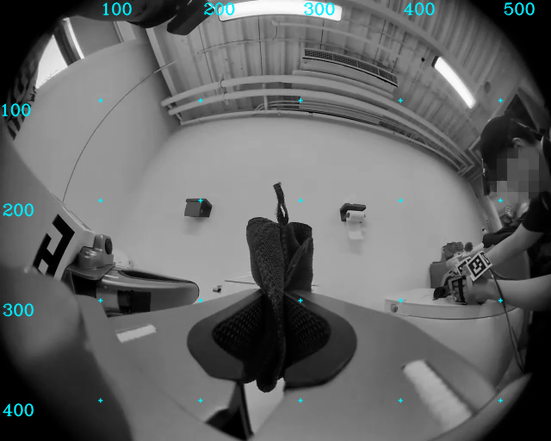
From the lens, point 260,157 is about 45 inches away.
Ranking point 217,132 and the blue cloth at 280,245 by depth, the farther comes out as point 217,132.
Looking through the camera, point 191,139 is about 52 inches away.
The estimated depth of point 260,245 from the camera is 4 inches.
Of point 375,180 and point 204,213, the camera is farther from point 375,180.
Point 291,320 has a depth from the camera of 3 inches.
